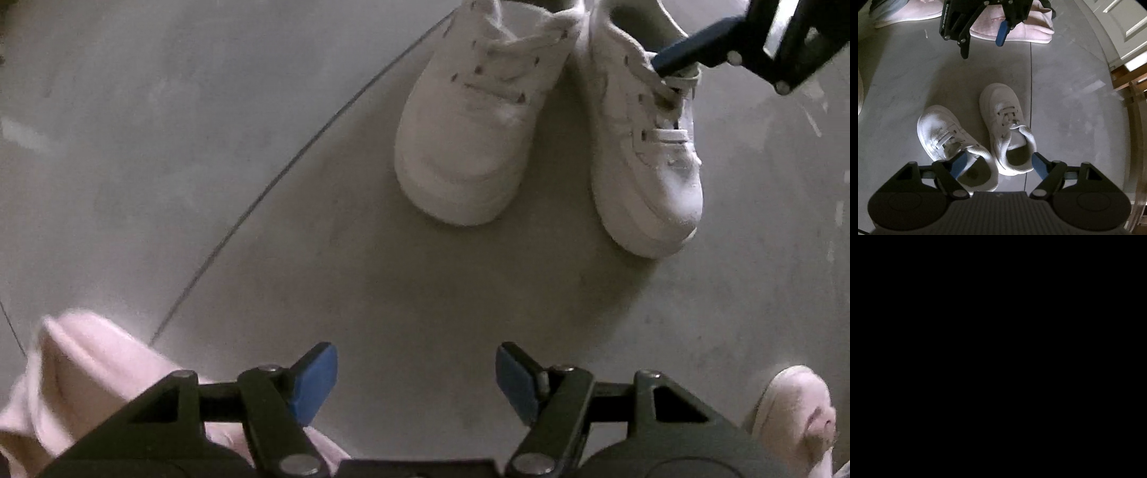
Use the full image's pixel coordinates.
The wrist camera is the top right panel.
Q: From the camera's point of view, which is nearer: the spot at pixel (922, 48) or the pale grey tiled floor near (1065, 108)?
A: spot at pixel (922, 48)
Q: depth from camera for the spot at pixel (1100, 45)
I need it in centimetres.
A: 46.7
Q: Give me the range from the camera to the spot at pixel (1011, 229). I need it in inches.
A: 1.4
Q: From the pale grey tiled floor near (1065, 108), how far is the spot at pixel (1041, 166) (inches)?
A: 8.7
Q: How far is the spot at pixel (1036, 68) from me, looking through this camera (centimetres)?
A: 28.2
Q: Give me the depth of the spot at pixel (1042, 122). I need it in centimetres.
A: 25.3
